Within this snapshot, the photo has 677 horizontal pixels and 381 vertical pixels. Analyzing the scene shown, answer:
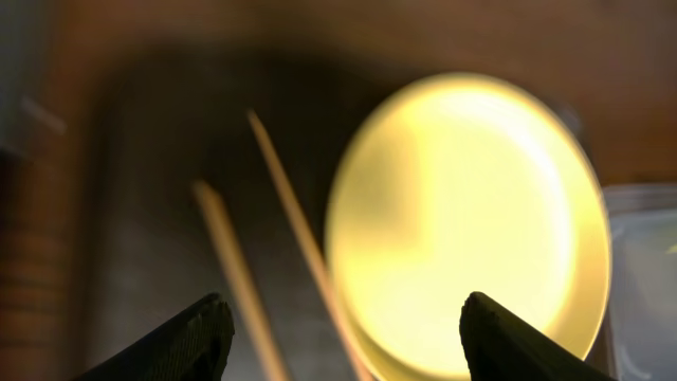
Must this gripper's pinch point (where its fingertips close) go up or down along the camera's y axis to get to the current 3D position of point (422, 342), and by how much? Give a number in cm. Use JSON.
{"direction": "down", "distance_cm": 5.5}

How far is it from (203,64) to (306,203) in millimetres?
97

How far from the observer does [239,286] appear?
0.581ft

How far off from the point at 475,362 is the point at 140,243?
0.512 ft

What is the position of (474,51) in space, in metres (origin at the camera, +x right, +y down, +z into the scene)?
(0.097, -0.102, 0.249)

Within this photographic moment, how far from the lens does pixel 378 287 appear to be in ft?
0.65

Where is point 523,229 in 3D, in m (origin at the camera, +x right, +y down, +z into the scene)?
(0.124, 0.026, 0.233)

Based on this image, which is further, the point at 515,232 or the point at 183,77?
the point at 515,232

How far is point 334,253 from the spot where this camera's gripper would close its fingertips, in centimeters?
9.1

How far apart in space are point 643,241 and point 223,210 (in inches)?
12.03

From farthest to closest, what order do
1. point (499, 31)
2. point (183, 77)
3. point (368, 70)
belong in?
point (499, 31)
point (368, 70)
point (183, 77)

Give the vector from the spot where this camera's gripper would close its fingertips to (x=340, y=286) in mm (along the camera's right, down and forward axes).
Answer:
(0, 18, 92)

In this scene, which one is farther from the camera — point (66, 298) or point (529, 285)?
point (529, 285)

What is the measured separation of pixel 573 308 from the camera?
0.722ft

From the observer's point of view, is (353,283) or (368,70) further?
(368,70)

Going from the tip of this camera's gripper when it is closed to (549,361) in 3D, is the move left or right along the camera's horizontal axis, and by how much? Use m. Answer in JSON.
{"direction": "right", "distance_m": 0.037}

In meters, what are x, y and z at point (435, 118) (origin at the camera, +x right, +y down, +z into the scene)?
(0.061, -0.047, 0.222)

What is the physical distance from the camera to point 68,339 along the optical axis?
15.2 centimetres

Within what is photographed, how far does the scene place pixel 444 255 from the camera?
0.21m

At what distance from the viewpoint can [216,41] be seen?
195mm

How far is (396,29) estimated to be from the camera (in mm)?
232

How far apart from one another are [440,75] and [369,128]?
79 millimetres

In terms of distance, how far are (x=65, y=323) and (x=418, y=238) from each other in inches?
7.22

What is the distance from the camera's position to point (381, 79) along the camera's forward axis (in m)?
0.22

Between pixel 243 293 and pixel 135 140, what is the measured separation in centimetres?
9.6

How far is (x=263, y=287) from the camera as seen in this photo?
0.592ft

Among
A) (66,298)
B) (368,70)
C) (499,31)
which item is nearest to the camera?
(66,298)
